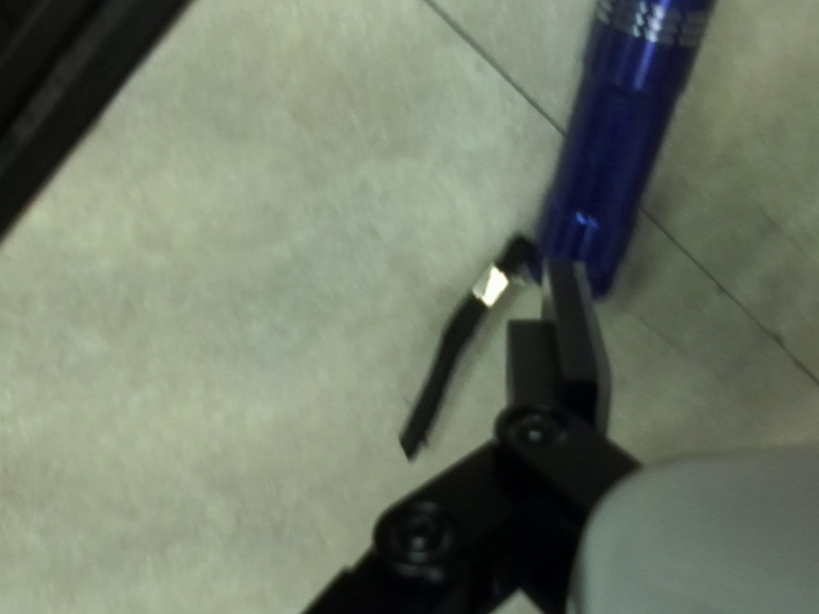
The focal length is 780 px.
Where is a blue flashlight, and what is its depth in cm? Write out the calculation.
Pixel: (626, 118)
Opposite edges: (575, 96), (666, 127)
Size in the image = sqrt((666 - 575)**2 + (127 - 96)**2) = 96 px
Real size ~ 2.3 cm
Distance from the camera = focal length * real size / size in the image = 780 * 2.3 / 96 = 18.7 cm
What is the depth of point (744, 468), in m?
0.080
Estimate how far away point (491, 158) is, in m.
0.201
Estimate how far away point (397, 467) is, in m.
0.254
